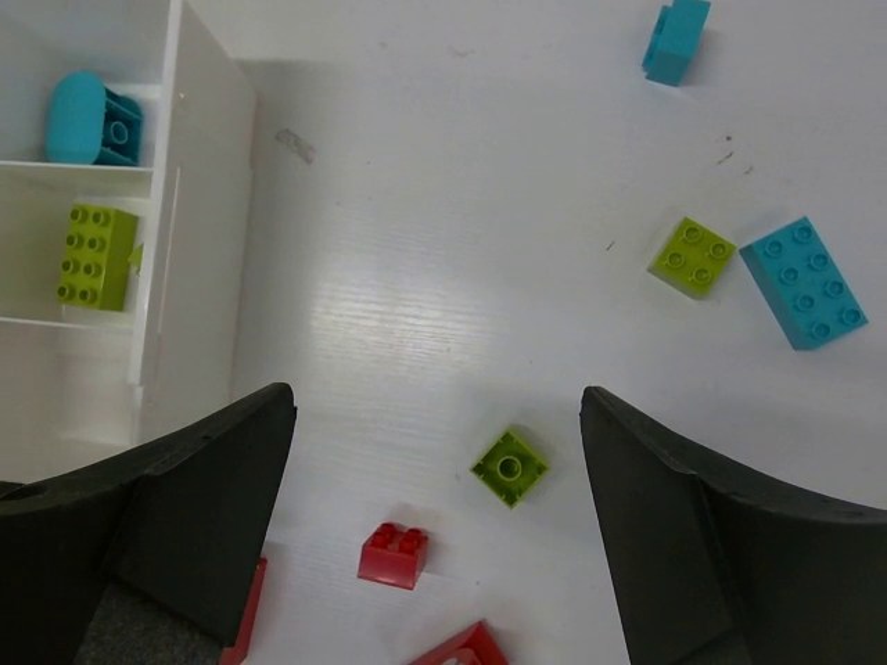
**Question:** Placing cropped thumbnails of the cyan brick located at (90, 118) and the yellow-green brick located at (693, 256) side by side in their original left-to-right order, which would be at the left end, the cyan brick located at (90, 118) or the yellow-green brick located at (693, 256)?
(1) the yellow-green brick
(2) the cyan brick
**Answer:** (2) the cyan brick

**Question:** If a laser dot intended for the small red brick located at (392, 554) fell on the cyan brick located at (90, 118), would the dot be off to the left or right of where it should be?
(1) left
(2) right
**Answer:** (1) left

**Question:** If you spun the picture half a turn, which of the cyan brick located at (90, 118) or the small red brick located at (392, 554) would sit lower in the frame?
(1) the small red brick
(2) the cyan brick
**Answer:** (2) the cyan brick

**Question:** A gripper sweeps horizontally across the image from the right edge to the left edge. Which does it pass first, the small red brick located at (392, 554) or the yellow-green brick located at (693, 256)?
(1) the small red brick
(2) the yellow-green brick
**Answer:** (2) the yellow-green brick

